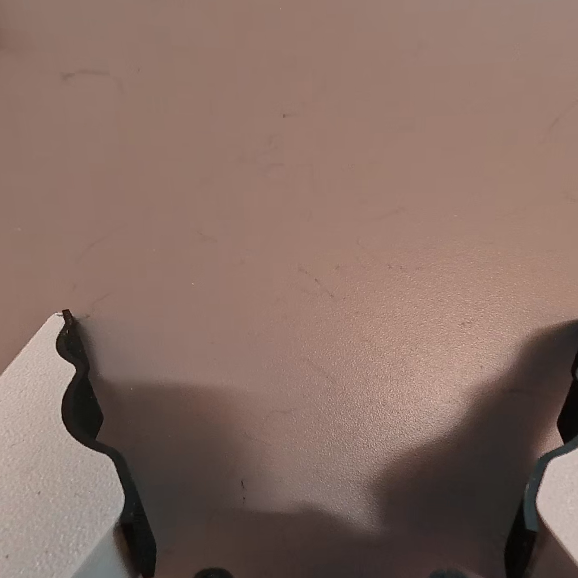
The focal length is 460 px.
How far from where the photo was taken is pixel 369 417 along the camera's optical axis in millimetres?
131

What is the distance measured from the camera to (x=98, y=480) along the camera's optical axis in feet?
0.24

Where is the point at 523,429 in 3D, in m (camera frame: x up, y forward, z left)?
(-0.042, 0.126, -0.070)

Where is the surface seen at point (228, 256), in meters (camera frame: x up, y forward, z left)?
(0.009, 0.150, 0.018)

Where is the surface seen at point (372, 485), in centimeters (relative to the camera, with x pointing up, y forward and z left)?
(-5.7, 12.5, -2.5)

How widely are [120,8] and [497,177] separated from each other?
0.14 meters

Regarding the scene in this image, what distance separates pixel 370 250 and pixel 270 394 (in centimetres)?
5.5

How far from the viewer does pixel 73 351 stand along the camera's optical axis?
0.389 feet

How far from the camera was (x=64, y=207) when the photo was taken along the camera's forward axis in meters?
0.16

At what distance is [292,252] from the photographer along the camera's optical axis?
148mm

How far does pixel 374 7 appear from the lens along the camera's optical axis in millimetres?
171

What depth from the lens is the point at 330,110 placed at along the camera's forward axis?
161mm

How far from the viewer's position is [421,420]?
0.424 ft

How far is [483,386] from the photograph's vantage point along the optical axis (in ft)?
0.43
